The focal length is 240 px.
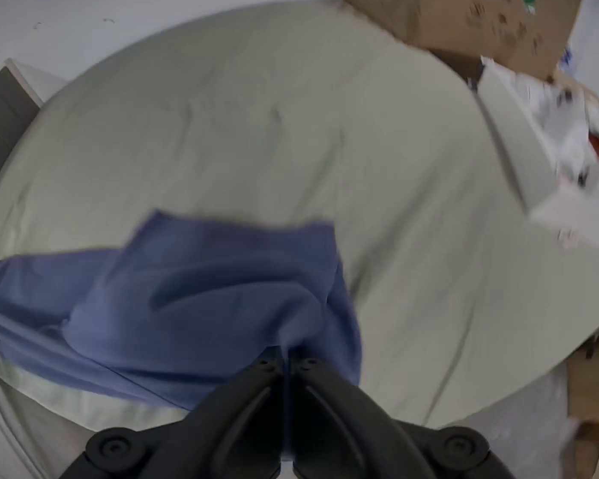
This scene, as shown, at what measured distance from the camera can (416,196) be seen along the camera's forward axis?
0.634ft

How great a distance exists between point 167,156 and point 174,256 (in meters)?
0.129

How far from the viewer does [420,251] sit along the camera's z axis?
173mm

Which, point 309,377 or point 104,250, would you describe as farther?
point 104,250

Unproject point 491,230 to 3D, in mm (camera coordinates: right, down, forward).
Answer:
(173, -10, 177)

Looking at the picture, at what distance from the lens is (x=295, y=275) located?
0.169 meters

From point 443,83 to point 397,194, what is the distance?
24.5cm

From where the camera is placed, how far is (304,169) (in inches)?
8.31

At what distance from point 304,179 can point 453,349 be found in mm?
180

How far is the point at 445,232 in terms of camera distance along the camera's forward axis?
17.9 centimetres

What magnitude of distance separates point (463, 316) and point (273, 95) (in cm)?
29.9

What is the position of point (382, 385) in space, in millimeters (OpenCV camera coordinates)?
(57, 97, 138)

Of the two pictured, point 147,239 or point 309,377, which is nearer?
point 309,377

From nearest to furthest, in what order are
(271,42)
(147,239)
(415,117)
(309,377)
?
(309,377) < (147,239) < (415,117) < (271,42)

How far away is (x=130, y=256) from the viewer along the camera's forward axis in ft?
0.579

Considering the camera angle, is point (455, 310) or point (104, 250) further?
point (104, 250)

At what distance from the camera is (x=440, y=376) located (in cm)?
13.6

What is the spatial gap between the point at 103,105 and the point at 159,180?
34.3 cm

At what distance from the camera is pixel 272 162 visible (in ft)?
0.713

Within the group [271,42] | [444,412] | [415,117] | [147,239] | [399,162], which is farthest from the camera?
[271,42]

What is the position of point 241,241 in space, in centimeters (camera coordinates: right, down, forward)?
(-4.5, 0.1, 18.4)

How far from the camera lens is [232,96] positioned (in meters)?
0.270

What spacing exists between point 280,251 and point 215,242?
5.2cm
